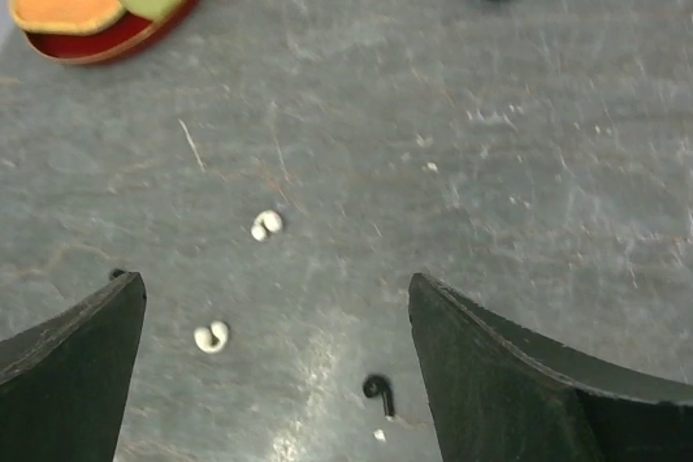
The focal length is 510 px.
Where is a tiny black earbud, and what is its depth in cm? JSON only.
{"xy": [376, 385], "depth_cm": 36.0}
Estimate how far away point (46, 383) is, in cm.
8.6
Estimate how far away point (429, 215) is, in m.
0.39
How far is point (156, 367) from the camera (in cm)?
43.9
